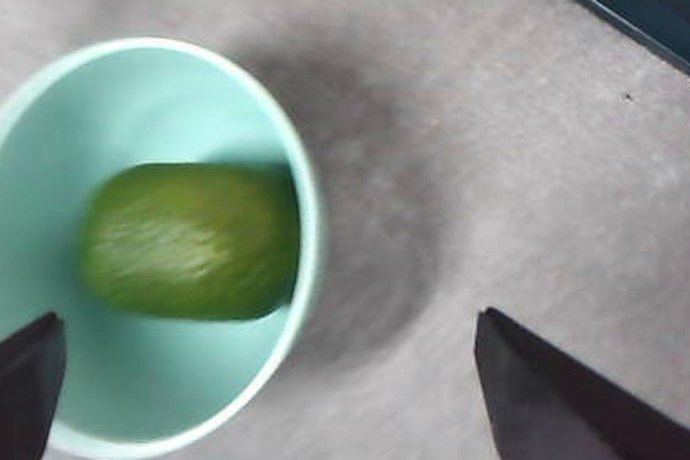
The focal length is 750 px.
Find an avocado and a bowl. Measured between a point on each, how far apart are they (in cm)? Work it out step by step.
Avocado: pixel (191, 241), depth ≈ 22.0 cm
Bowl: pixel (57, 159), depth ≈ 25.6 cm
Offset in the image plane ≈ 5.4 cm
Depth offset = 25.6 - 22.0 = 3.6 cm
Straight-line distance = √(offset in the image plane² + depth offset²) = √(5.4² + 3.6²) = 6.5 cm
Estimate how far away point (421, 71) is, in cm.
25.1
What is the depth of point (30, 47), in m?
0.316
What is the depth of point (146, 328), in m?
0.266
